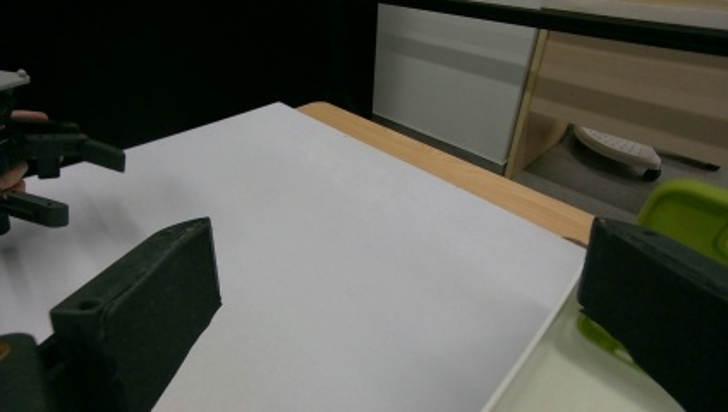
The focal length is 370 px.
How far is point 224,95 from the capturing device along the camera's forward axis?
1.00 meters

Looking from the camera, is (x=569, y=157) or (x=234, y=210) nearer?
(x=234, y=210)

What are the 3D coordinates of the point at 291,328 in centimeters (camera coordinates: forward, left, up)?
(30.7, 6.0, -10.2)

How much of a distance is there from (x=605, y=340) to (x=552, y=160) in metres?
1.71

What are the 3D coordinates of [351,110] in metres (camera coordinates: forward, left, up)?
(1.376, 0.045, 0.349)

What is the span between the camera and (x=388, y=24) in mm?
1698

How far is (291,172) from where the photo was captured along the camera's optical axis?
1.668ft

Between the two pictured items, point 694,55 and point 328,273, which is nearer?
point 328,273

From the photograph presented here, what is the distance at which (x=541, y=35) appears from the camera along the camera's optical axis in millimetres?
1271

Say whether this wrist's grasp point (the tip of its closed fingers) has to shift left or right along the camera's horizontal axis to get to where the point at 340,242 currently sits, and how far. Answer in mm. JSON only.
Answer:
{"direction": "left", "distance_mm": 32}

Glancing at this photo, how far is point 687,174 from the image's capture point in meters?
1.64

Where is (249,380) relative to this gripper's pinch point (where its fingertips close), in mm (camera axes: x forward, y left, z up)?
(159, 92, -121)

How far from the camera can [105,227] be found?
0.41 metres

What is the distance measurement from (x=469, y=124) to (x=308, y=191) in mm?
1303

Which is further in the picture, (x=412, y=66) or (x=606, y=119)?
(x=412, y=66)

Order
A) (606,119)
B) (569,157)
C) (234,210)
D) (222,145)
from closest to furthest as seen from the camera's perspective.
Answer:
1. (234,210)
2. (222,145)
3. (606,119)
4. (569,157)

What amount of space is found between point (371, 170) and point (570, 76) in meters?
1.13

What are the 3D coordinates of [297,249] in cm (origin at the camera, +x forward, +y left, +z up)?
(38.4, 6.7, -4.6)

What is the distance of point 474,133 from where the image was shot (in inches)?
63.57

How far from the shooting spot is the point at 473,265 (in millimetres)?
365

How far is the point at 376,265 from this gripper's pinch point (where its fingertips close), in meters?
0.26

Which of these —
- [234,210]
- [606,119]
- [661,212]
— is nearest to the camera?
[661,212]

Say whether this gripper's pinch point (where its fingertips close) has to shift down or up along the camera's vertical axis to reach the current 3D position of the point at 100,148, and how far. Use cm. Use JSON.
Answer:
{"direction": "up", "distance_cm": 6.4}

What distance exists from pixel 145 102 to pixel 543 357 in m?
0.94

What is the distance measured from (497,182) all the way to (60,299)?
0.51 metres

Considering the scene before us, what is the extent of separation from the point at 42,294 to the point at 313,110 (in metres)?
0.51

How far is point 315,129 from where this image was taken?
2.033 feet
